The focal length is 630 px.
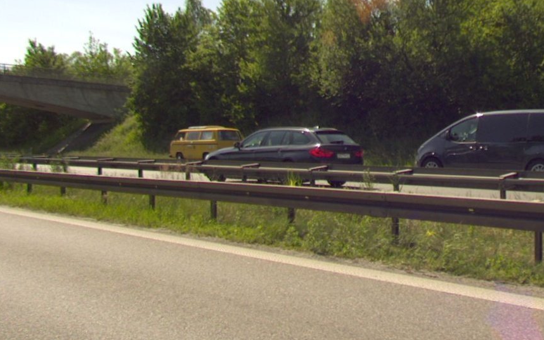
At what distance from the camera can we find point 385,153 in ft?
43.1

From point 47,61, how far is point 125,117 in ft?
45.1

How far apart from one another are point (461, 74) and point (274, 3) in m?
18.4

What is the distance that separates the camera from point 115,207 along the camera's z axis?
13841 millimetres

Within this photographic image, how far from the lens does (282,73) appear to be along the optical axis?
4666 centimetres

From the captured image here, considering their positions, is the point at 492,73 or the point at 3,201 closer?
the point at 3,201

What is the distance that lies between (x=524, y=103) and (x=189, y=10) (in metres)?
41.0

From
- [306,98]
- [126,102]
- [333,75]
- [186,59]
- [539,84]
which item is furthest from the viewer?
[126,102]

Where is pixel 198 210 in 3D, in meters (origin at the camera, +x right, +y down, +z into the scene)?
(-1.32, 0.73, 12.18)

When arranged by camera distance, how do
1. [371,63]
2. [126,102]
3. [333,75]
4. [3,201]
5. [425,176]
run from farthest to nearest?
[126,102]
[333,75]
[371,63]
[3,201]
[425,176]

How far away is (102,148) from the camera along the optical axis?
208ft

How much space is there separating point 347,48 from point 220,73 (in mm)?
18220

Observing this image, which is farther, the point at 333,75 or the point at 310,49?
the point at 310,49

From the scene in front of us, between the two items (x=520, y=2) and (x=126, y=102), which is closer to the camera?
(x=520, y=2)

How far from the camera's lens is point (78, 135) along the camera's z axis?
74630 millimetres

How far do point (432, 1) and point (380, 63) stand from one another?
4415 mm

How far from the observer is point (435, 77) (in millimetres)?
33018

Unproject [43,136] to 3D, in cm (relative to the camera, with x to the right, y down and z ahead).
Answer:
(-2599, -401, 7775)

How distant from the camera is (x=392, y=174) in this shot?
10838mm

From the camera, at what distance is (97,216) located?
12.2m

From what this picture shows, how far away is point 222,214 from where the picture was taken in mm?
11533

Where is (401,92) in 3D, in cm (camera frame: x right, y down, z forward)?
(709, -407, 3382)

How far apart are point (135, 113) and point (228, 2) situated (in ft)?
45.0
